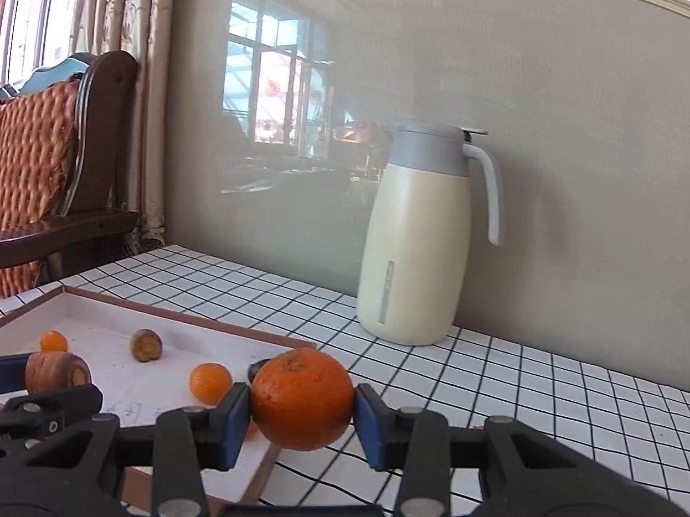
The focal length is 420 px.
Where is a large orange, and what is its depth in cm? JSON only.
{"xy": [301, 394], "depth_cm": 13.4}
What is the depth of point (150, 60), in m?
0.708
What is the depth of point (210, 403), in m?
0.363
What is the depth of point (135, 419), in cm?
33.6
